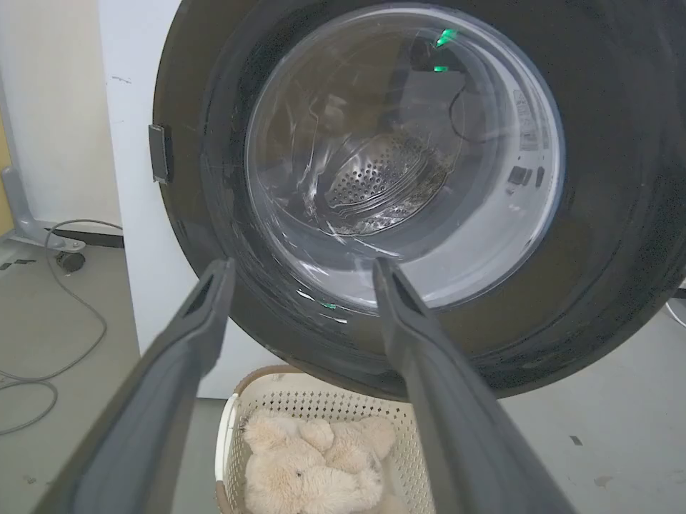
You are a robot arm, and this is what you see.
- Hey, which is nearer the camera, point (43, 466) or point (582, 484)? Tell me briefly.
- Point (43, 466) is in front.
- Hey, which is nearer the camera, point (73, 80) or point (546, 73)? Tell me briefly.
- Point (546, 73) is in front.
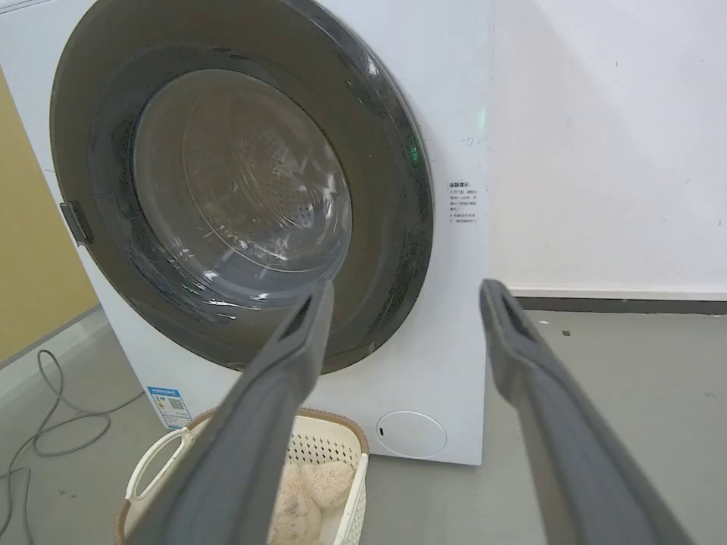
- Hey, which is nearer the camera, point (385, 507) or point (651, 298)? Tell me briefly.
- Point (385, 507) is in front.
- Hey, which is nearer the camera, point (269, 215) or point (641, 156)? Tell me briefly.
- Point (269, 215) is in front.
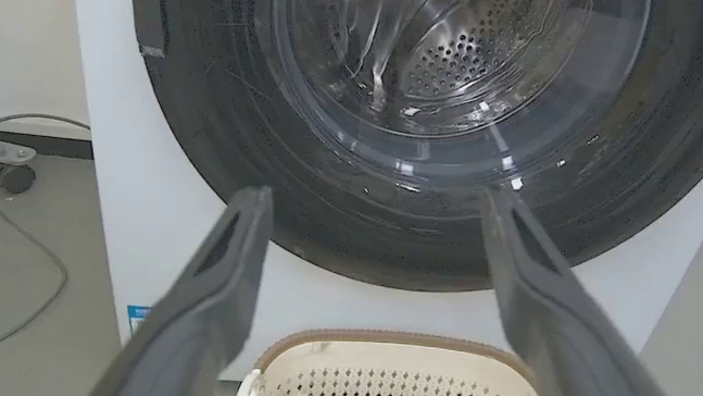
- Hey, which is nearer the camera, point (227, 180) or point (15, 102)? Tell me briefly.
- Point (227, 180) is in front.
- Hey, which is nearer the camera, point (385, 332) or point (656, 130)? Tell me briefly.
- Point (656, 130) is in front.
